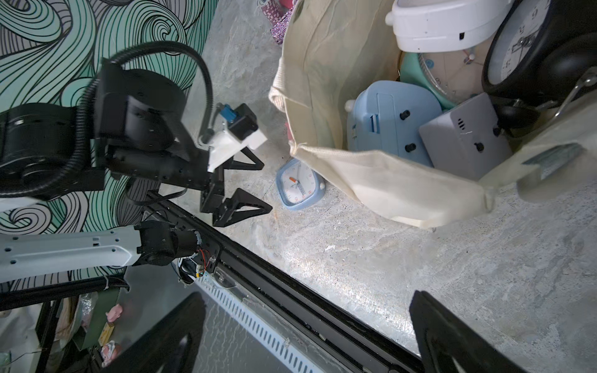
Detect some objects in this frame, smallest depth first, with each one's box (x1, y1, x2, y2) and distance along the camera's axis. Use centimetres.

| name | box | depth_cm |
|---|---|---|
| white alarm clock | [419, 93, 512, 181] | 16.4 |
| light blue alarm clock | [345, 81, 442, 167] | 18.9 |
| white alarm clock | [385, 0, 514, 53] | 19.1 |
| green alarm clock | [400, 38, 492, 109] | 21.3 |
| small blue alarm clock | [276, 159, 326, 210] | 42.2 |
| pink glittery object | [271, 5, 295, 44] | 51.7 |

